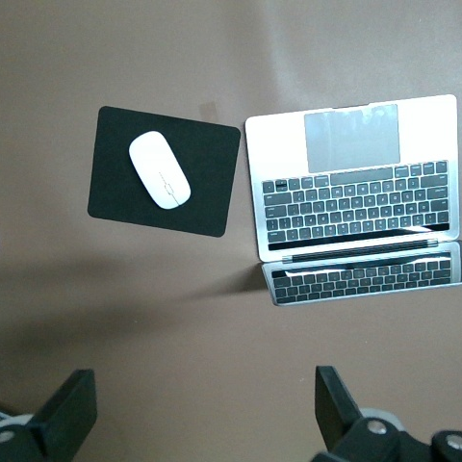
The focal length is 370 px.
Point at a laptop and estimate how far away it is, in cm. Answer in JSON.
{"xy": [355, 185], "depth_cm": 54.3}
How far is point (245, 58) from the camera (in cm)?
52.3
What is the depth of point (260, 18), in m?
0.515
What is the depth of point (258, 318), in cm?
57.9
